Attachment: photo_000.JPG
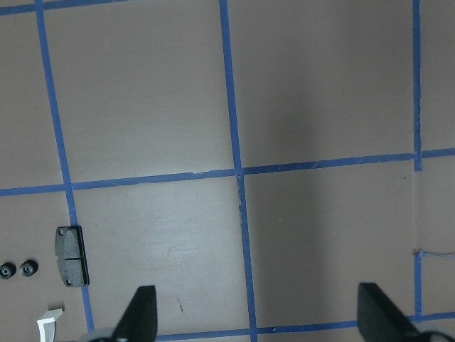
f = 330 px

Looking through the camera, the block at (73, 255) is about 463 millimetres away.
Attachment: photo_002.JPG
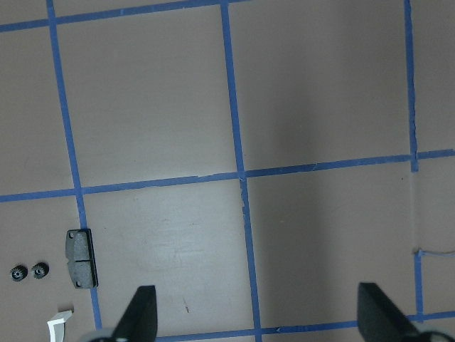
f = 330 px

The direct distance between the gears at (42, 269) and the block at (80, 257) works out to 63 millimetres.
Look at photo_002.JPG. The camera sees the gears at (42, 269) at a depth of 487 millimetres.
